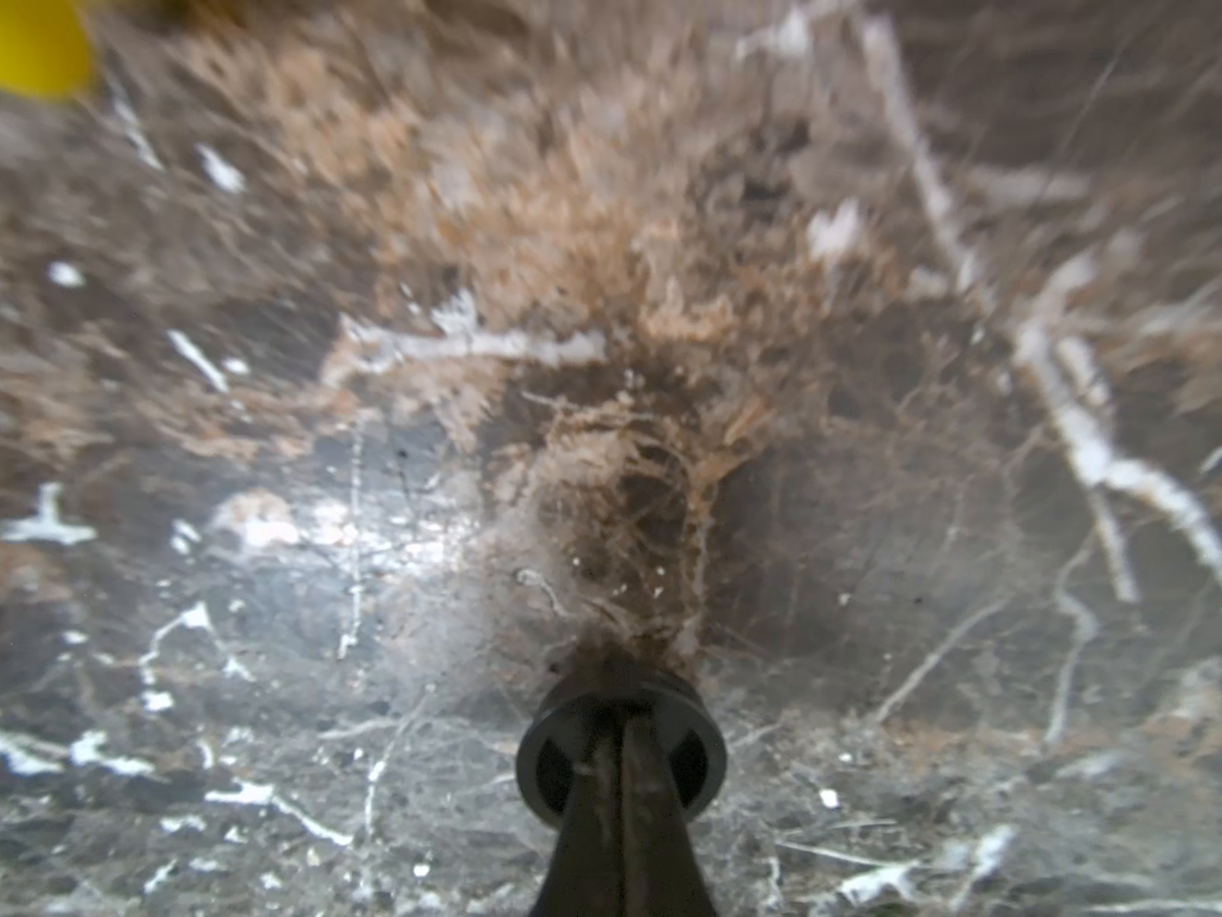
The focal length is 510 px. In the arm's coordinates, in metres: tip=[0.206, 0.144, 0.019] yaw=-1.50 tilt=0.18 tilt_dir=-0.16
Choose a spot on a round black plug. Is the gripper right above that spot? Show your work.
Round black plug: at (551, 763)
Spot straight below the gripper: (623, 699)
Gap right in the picture: about -0.013 m
Gap up in the picture: about -0.001 m
Picture right, in the arm's axes = (cos(yaw), sin(yaw)) = (cos(-1.50), sin(-1.50)) = (0.071, -0.997)
Picture up, in the arm's axes = (-sin(yaw), cos(yaw)) = (0.997, 0.071)
Move = gap right * picture right + gap up * picture up = -0.013 * (0.071, -0.997) + (-0.001) * (0.997, 0.071) = (-0.002, 0.013) m
Target = tip + move = (0.206, 0.144) + (-0.002, 0.013) = (0.204, 0.157) m
Distance to move = sqrt((-0.002)^2 + 0.013^2) = 0.013 m
Lined up (within 0.02 m)? 0.013 < 0.02, so yes
